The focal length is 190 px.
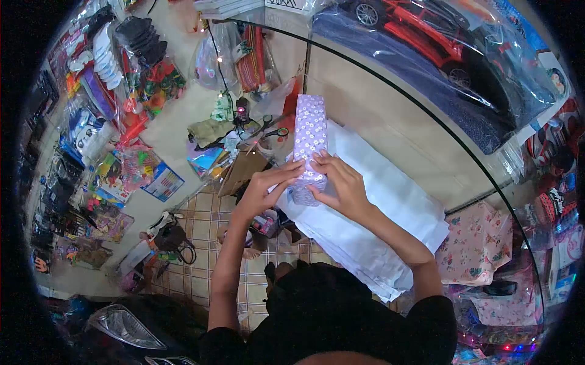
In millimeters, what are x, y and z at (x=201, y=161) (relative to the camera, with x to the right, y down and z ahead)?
(-606, -115, 971)

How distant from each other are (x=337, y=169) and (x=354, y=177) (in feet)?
0.124

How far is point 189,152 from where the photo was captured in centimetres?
98.7

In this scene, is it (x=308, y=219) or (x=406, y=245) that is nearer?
(x=406, y=245)

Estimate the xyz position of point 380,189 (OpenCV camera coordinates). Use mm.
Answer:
(221, 27, 520)

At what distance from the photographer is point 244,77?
0.582m

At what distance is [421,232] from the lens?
46.5 cm

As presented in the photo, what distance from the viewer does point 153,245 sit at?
3.776ft

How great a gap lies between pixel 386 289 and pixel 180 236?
1559mm

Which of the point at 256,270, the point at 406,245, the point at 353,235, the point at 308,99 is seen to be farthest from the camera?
the point at 256,270

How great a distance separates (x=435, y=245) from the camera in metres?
0.451

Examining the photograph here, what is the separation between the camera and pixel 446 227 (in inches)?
18.27

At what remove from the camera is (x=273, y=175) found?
1.052 ft

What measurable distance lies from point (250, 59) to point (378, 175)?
0.560 m

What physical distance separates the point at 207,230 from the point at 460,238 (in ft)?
5.303

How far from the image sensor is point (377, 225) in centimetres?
34.4

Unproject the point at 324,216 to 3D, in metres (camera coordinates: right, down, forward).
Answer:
(0.051, 0.094, 0.484)

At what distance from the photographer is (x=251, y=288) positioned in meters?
1.273

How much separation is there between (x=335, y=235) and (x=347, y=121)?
357 mm

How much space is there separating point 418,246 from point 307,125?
37.2 centimetres

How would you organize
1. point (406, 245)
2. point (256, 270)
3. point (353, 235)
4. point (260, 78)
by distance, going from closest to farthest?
point (406, 245) → point (353, 235) → point (260, 78) → point (256, 270)

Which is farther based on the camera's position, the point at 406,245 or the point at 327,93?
the point at 327,93
